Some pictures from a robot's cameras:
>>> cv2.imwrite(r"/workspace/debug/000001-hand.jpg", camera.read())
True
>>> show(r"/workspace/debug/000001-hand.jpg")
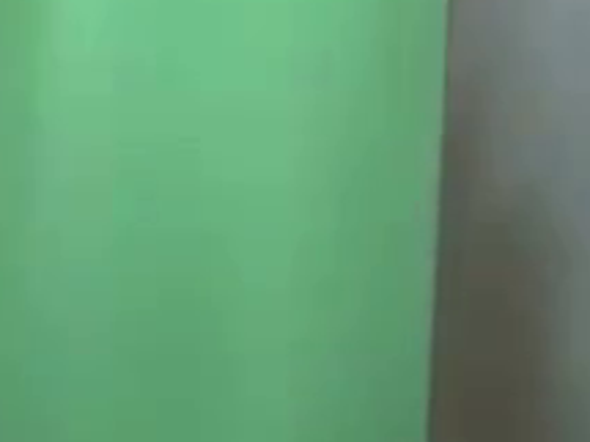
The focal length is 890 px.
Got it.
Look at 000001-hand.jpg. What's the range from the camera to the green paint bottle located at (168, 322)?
About 7cm from the camera.

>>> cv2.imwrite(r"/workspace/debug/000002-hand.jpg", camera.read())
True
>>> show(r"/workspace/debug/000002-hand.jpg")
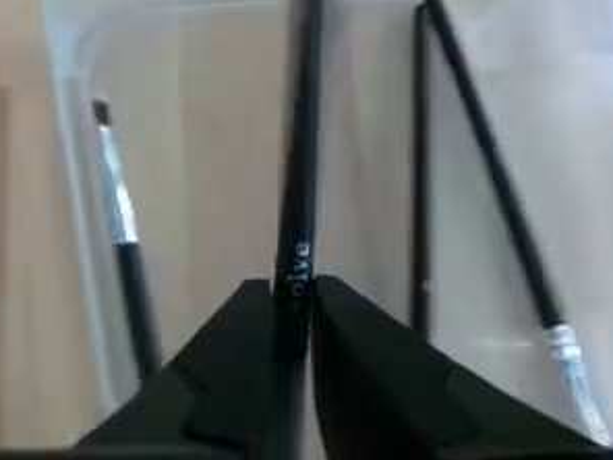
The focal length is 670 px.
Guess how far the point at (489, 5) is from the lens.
The point at (489, 5) sits about 22cm away.

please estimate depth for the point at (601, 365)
Its depth is about 20cm.

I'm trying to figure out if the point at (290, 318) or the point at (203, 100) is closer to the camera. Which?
That would be the point at (290, 318).

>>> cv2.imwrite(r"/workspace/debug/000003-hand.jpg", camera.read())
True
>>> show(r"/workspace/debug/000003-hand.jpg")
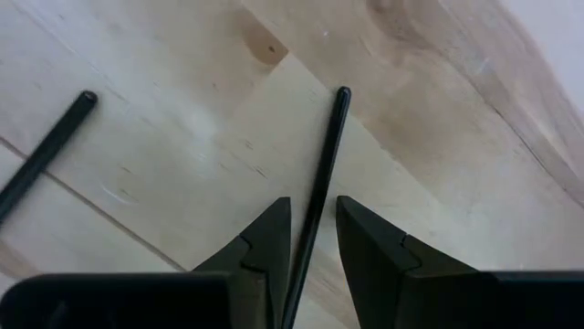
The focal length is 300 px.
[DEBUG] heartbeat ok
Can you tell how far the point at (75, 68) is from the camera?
That's 10cm.

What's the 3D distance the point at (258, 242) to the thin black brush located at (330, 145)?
Close to 5cm.

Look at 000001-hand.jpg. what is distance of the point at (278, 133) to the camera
Close to 7cm.

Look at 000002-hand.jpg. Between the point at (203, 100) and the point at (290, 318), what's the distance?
Roughly 10cm in a straight line.

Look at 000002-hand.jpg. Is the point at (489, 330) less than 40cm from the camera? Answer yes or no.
yes

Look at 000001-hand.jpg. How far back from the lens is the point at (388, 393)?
I'd estimate 8cm.

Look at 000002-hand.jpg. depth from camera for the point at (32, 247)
The camera is 17cm from the point at (32, 247).

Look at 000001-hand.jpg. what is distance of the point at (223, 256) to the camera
It's roughly 7cm from the lens.

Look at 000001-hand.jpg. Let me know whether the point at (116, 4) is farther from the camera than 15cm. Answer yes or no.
no

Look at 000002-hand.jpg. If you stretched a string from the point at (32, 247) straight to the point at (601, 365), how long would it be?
It comes to 16cm.

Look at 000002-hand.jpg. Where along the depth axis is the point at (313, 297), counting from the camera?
It's roughly 11cm from the lens.

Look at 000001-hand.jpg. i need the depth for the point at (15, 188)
Close to 7cm.

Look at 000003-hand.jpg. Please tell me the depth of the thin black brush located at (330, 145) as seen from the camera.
It's 11cm away.

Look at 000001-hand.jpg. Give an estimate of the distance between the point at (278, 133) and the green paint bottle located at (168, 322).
About 2cm, straight-line.

